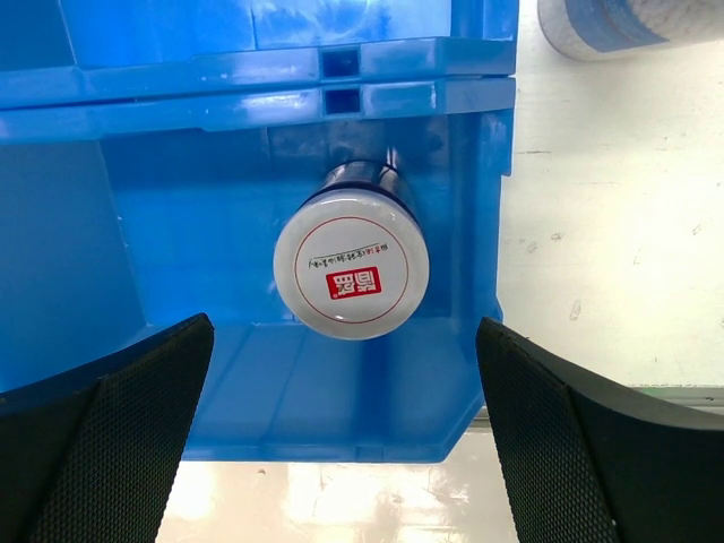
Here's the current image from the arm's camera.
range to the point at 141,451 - 0.103 metres.
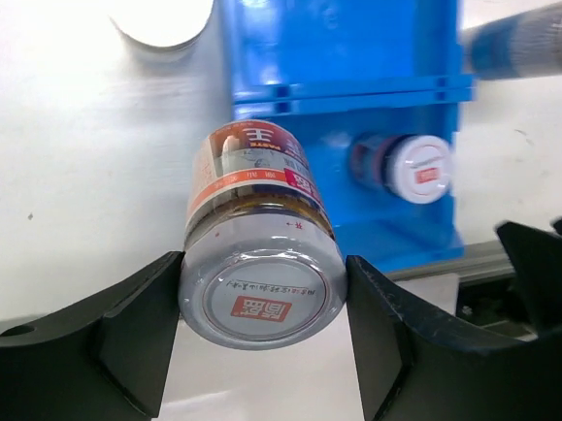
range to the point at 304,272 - 0.128 metres.
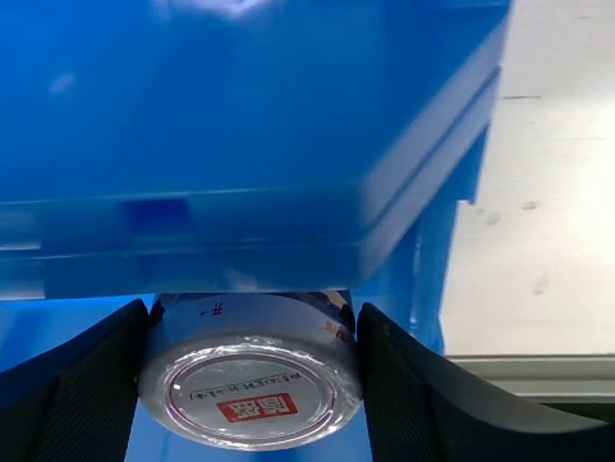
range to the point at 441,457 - 0.074 metres.
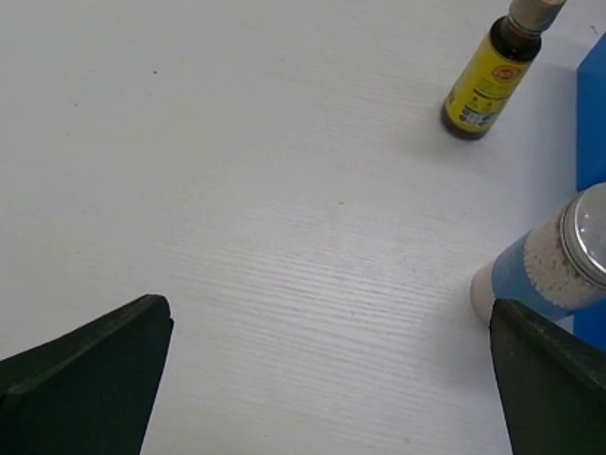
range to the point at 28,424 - 0.089 metres.
